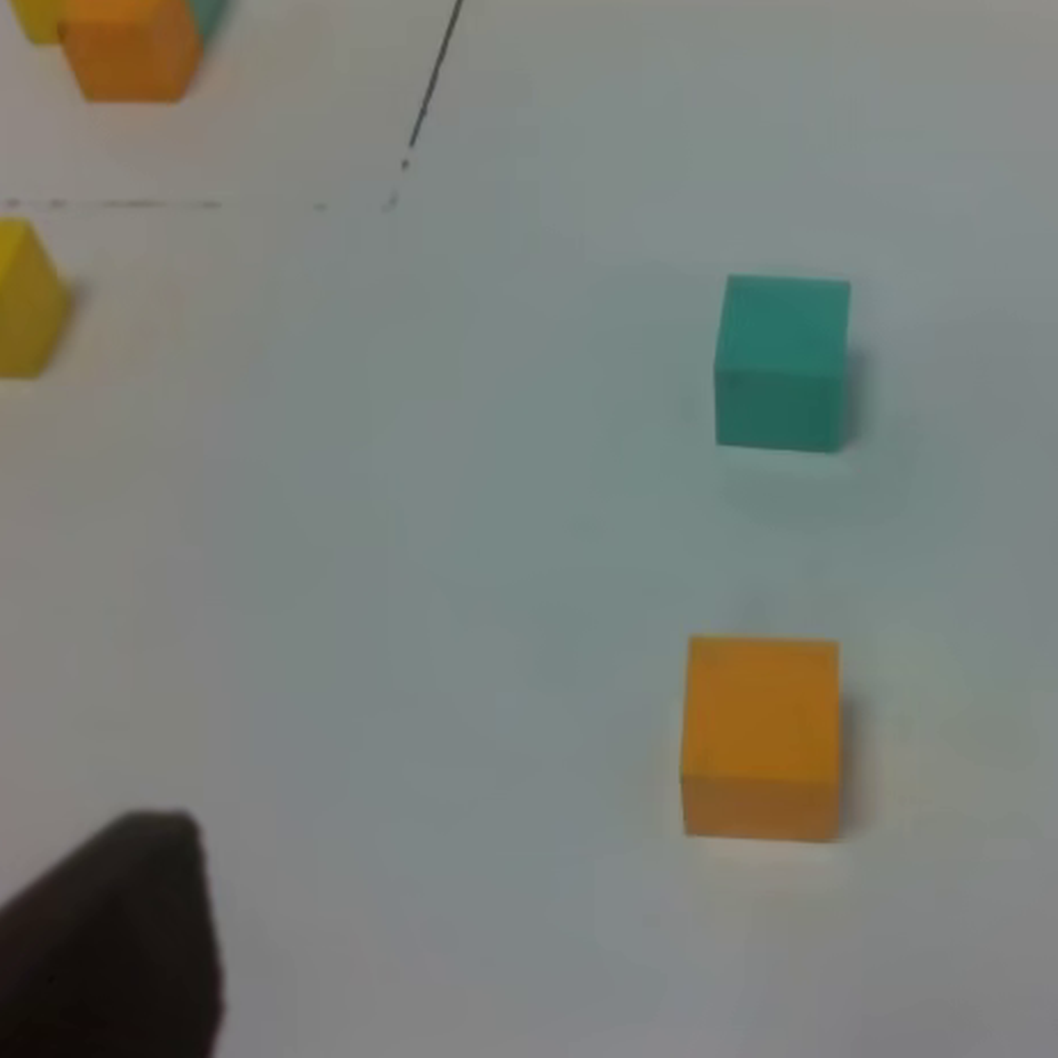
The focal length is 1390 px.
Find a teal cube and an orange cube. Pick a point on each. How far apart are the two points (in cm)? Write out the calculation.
Teal cube: pixel (780, 362), depth ≈ 43.0 cm
Orange cube: pixel (762, 736), depth ≈ 35.4 cm
Gap across the image ≈ 10.4 cm
Depth gap = 43.0 - 35.4 = 7.6 cm
Straight-line distance = sqrt(gap across the image^2 + depth gap^2) = sqrt(10.4^2 + 7.6^2) = 12.9 cm
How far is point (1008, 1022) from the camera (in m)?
0.343
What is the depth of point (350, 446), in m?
0.466
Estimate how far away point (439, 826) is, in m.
0.381
